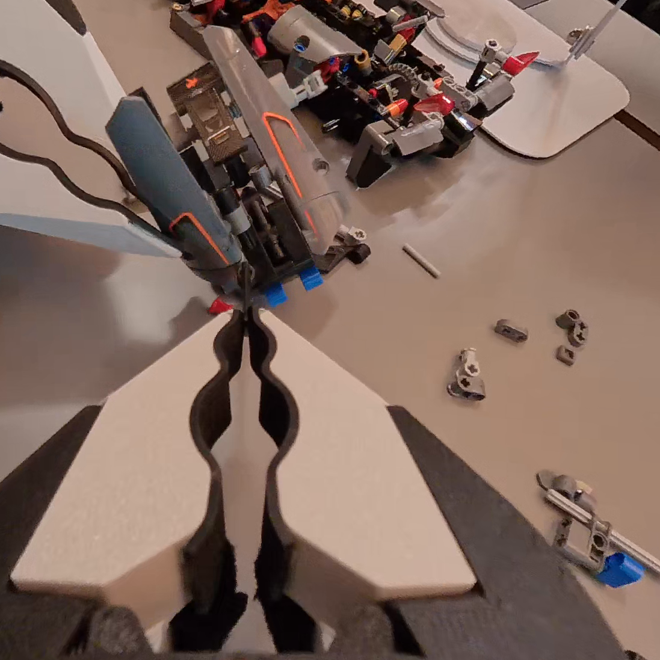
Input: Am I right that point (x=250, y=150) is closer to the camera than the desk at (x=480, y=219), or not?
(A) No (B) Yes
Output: (B)
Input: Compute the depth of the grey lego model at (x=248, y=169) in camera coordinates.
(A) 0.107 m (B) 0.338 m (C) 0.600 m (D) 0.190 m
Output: (D)
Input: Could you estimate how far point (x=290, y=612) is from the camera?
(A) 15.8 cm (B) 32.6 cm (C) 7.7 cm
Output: (A)
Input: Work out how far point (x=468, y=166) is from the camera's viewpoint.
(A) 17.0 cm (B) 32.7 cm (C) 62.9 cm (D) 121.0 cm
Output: (B)
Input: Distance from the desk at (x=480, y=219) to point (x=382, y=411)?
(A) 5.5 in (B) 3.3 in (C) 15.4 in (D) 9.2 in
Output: (D)
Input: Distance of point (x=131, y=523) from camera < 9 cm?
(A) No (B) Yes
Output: (B)
